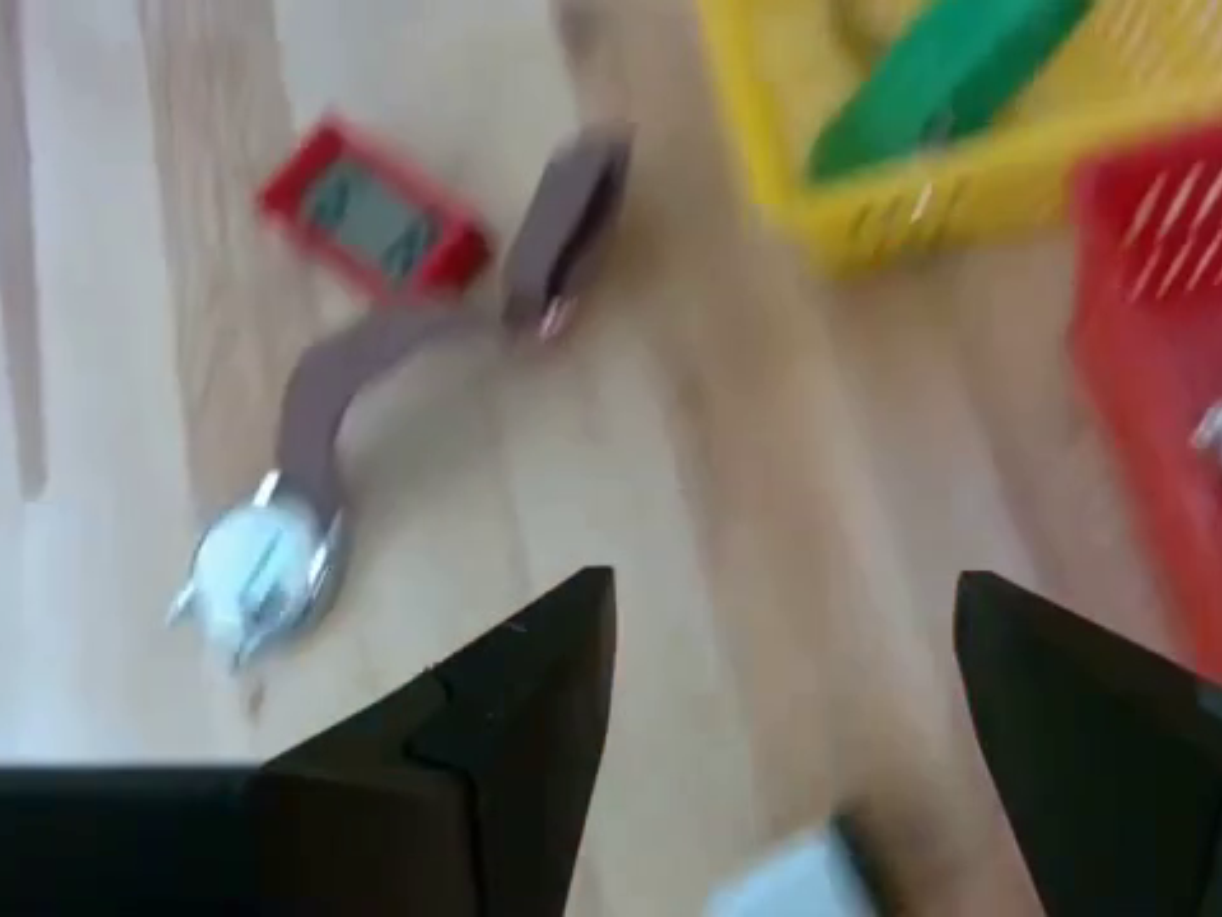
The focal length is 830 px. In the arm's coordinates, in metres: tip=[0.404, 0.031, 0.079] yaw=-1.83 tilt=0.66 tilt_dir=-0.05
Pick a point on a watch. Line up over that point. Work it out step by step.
Watch: at (301, 551)
Where the gripper would land: (815, 644)
Gap right in the picture ≈ -0.128 m
Gap up in the picture ≈ 0.023 m
Picture right, in the arm's axes = (cos(yaw), sin(yaw)) = (cos(-1.83), sin(-1.83)) = (-0.256, -0.967)
Picture up, in the arm's axes = (-sin(yaw), cos(yaw)) = (0.967, -0.256)
Move = gap right × picture right + gap up × picture up = -0.128 × (-0.256, -0.967) + 0.023 × (0.967, -0.256) = (0.055, 0.118) m
Target = tip + move = (0.404, 0.031) + (0.055, 0.118) = (0.459, 0.149) m
Distance to move = √(0.055² + 0.118²) = 0.130 m
Lined up before the move (within 0.02 m)? 0.130 ≥ 0.02, so no
